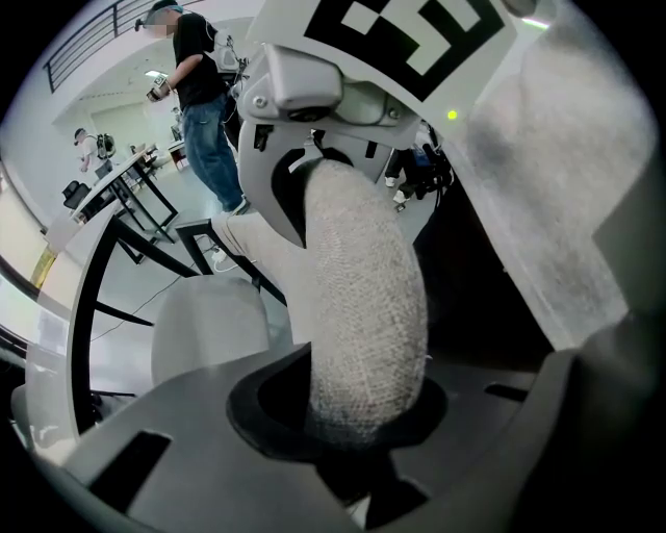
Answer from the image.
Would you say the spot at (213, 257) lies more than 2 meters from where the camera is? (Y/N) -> N
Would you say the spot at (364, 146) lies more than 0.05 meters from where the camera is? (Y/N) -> Y
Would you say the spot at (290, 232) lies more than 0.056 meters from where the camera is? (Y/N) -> Y
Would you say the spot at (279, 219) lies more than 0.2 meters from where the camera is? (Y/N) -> N
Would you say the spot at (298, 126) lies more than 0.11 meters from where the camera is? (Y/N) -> N
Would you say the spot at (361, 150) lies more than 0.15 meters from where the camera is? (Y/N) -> N
